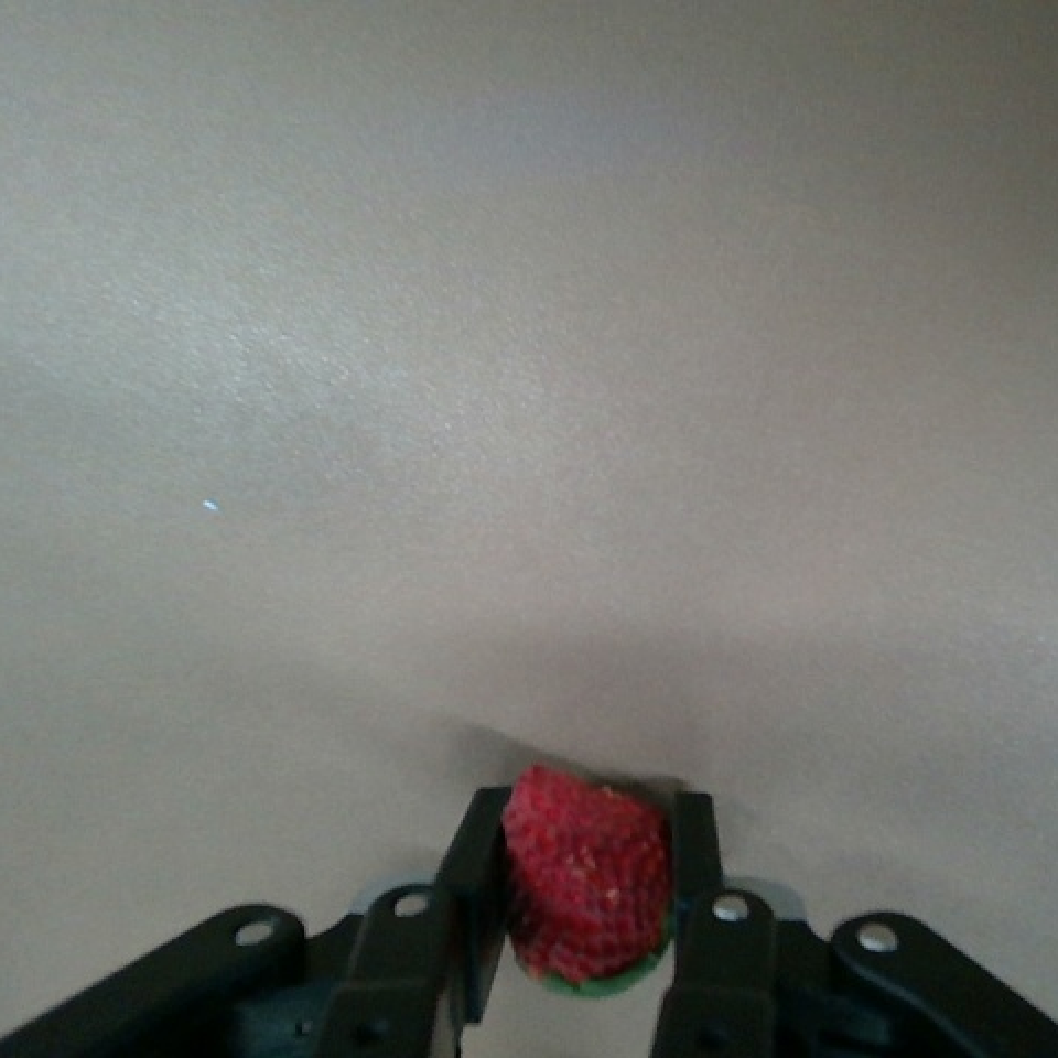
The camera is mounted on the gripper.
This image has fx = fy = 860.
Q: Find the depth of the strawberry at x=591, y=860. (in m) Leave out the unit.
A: 0.131
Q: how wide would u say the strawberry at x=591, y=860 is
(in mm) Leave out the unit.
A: 25
